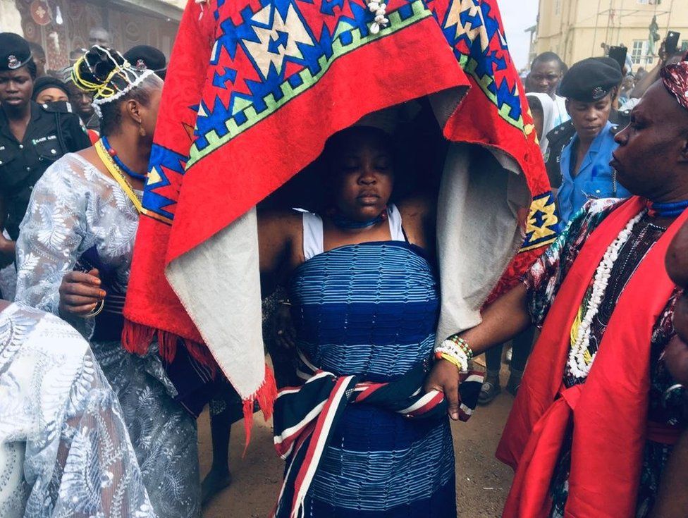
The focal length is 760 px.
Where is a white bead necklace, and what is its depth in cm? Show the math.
Pixel: (597, 300)
Endpoints: (572, 373), (643, 210)
Size in pixels = √((643 - 572)² + (373 - 210)²) = 178 px
Physical size ≈ 36.8 cm
Distance = focal length × physical size / size in pixels = 760 × 36.8 / 178 = 157.1 cm
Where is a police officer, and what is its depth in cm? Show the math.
Pixel: (589, 137)
Endpoints: (568, 220), (593, 58)
Size in pixels = √((593 - 568)² + (220 - 58)²) = 164 px
Physical size ≈ 64.0 cm
Distance = focal length × physical size / size in pixels = 760 × 64.0 / 164 = 296.6 cm
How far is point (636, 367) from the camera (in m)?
1.411
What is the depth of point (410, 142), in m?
1.800
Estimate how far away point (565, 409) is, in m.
1.534
